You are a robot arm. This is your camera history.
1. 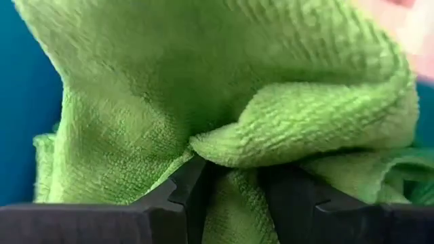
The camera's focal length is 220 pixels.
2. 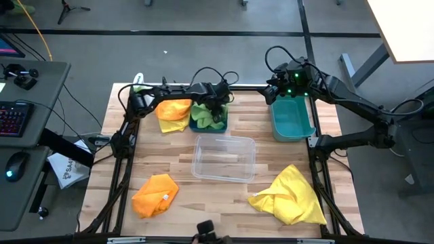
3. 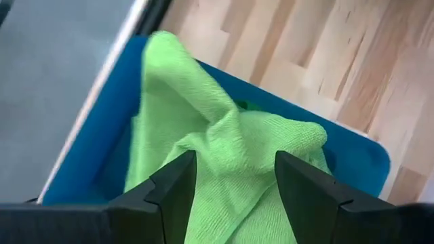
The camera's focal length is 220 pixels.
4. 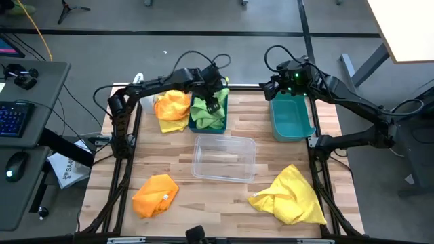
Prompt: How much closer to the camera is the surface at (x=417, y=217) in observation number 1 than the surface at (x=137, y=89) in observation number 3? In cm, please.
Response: 19.9

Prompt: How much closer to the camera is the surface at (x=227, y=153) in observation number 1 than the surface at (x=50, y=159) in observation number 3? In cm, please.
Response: 106.4

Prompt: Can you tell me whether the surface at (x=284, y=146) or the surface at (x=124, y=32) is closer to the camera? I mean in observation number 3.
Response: surface at (x=284, y=146)

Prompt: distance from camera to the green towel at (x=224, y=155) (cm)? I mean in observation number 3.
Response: 14.1

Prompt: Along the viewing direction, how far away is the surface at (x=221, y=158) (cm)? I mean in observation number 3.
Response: 14.2

